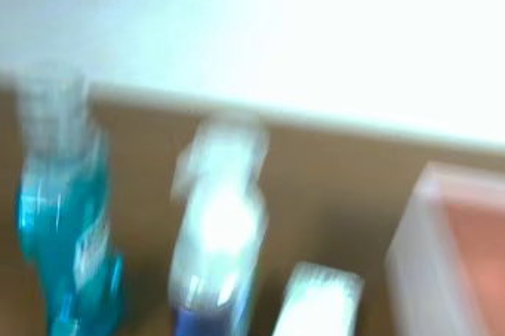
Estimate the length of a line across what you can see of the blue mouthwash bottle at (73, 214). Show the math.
Real span ≈ 4.4 cm
Endpoints: (18, 221), (106, 210)
Span in the image = √((106 − 18)² + (221 − 210)²) = 89 px
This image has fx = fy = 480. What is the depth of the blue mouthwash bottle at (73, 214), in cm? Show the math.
Distance = focal length × real span / span in the image = 480 × 4.4 / 89 = 23.7 cm
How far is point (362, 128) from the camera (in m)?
0.656
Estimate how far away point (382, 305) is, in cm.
40.3
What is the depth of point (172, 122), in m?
0.572
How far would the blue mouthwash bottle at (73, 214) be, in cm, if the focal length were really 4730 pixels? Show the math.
Distance = focal length × real span / span in the image = 4730 × 4.4 / 89 = 233.8 cm
